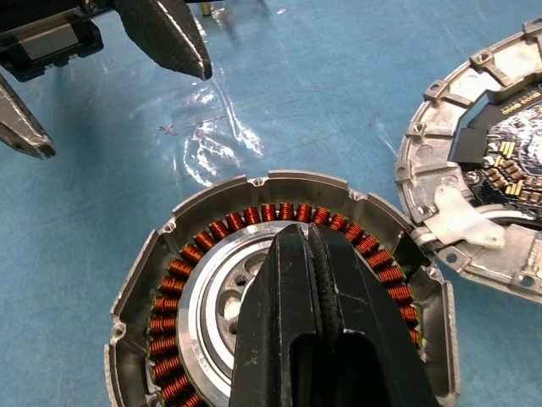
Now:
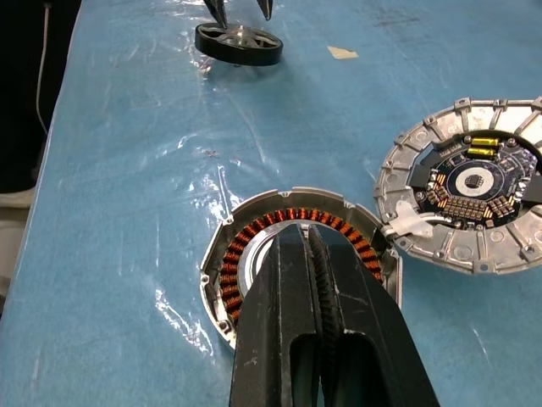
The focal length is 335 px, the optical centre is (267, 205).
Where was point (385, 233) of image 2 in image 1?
[419, 240]
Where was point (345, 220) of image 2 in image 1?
[351, 220]
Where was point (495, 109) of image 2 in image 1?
out of view
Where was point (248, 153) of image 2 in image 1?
[216, 126]
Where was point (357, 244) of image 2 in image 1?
[373, 258]
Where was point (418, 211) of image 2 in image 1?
[474, 203]
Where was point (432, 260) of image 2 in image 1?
[509, 289]
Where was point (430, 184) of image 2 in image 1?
[488, 158]
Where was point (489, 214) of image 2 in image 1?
out of view
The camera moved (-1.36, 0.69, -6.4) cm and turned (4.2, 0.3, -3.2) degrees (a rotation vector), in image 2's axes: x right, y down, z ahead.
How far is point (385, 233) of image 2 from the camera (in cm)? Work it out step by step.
Same point in image 1: (419, 240)
Lens distortion: small
With the camera's turn undone = (419, 240) rotated by (-4.2, -0.3, 3.2) degrees = (416, 273)
Parallax in y = 273 − 233 = 40 px
Pixels from centre = 273 − 205 = 68 px
Depth = (focal length × move down − pixels from centre × move ahead) / parallax = (335 × 0.69 − 68 × (-6.4)) / 40 = (231.15 − (-435.2)) / 40 = 666.35 / 40 = 16.7 cm
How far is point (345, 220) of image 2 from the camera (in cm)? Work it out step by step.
Same point in image 1: (351, 220)
Lens distortion: small
With the camera's turn undone = (351, 220) rotated by (-4.2, -0.3, 3.2) degrees = (348, 249)
Parallax in y = 249 − 220 = 29 px
Pixels from centre = 249 − 205 = 44 px
Depth = (focal length × move down − pixels from centre × move ahead) / parallax = (335 × 0.69 − 44 × (-6.4)) / 29 = (231.15 − (-281.6)) / 29 = 512.75 / 29 = 17.7 cm
